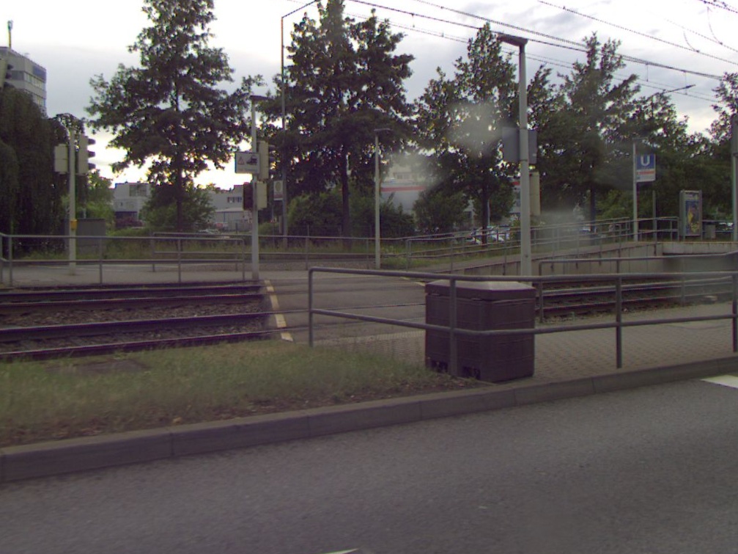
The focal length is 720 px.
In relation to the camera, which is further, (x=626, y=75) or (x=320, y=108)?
(x=626, y=75)

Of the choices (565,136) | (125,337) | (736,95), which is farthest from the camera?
(736,95)

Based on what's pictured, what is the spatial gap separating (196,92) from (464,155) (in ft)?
57.3

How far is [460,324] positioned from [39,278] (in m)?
9.84

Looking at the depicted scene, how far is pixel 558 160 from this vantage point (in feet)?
162

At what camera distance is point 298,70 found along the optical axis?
35986mm

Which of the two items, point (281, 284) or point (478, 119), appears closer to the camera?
point (281, 284)

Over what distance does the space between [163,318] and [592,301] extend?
8.70 m

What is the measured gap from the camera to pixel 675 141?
60388 millimetres

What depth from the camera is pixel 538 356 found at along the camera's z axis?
7871mm

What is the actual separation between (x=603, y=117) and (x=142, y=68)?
110 feet

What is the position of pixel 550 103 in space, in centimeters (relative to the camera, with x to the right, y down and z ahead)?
(1125, -1056, 4660)

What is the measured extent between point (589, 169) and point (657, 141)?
204 inches

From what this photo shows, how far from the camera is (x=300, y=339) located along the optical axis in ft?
25.7

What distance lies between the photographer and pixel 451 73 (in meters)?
43.7

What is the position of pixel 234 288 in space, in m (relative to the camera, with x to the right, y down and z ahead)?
(-2.78, 0.22, 14.73)

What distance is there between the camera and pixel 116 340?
26.7ft

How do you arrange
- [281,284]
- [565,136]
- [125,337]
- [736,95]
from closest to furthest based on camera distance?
[125,337]
[281,284]
[565,136]
[736,95]

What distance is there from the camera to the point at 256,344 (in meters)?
7.68

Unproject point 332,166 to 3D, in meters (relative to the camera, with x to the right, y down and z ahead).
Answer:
(-1.82, -5.12, 34.62)

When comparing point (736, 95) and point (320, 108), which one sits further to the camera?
point (736, 95)

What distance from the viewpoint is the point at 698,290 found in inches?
678

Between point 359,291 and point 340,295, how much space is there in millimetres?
660
